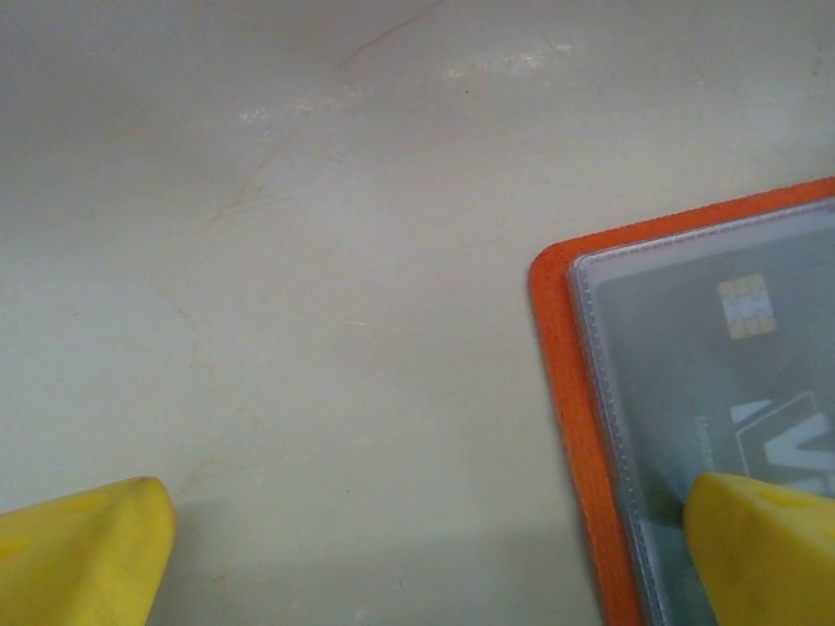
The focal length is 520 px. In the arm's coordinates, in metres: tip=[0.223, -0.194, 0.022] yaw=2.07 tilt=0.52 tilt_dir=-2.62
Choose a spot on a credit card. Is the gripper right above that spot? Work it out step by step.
Credit card: at (709, 322)
Going straight down, the gripper lands at: (427, 491)
Error right in the picture: about 0.056 m
Error up in the picture: about 0.032 m
Picture right, in the arm's axes = (cos(yaw), sin(yaw)) = (cos(2.07), sin(2.07)) = (-0.479, 0.878)
Picture up, in the arm's axes = (-sin(yaw), cos(yaw)) = (-0.878, -0.479)
Move = error right * picture right + error up * picture up = 0.056 * (-0.479, 0.878) + 0.032 * (-0.878, -0.479) = (-0.055, 0.034) m
New position = tip + move = (0.223, -0.194) + (-0.055, 0.034) = (0.168, -0.160) m
Distance to move = sqrt((-0.055)^2 + 0.034^2) = 0.065 m
Lined up (within 0.02 m)? 0.065 >= 0.02, so no
